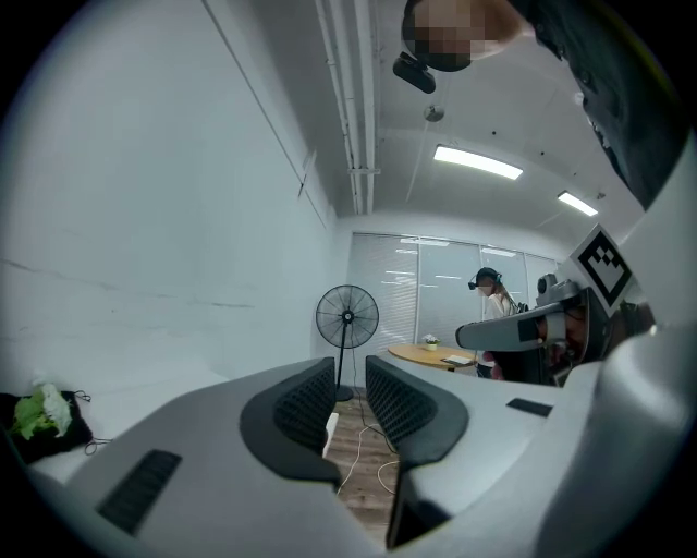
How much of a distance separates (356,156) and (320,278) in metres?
1.490

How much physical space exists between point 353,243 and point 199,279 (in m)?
2.252

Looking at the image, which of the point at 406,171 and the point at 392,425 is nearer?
the point at 392,425

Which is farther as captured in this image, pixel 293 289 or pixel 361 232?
pixel 361 232

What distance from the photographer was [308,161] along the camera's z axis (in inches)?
53.76

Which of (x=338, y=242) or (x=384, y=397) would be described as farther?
(x=338, y=242)

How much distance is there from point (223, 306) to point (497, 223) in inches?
156.04

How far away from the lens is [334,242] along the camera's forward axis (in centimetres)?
260.9

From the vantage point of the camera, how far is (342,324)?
203.2 cm

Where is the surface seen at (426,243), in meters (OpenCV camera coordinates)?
(1.251, -0.577, 2.477)

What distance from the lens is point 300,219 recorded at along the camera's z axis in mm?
1373

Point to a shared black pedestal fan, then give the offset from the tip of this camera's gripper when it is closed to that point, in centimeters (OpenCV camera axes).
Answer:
(346, 317), offset (-2.5, 42.0, 190.7)

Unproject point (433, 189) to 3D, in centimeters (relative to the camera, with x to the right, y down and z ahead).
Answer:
(157.2, -166.2, 261.8)

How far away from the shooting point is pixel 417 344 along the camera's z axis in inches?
82.17

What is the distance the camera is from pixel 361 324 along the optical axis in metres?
2.039

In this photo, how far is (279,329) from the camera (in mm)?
1195

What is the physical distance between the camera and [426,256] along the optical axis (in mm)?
2443

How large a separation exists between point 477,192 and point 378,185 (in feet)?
6.543
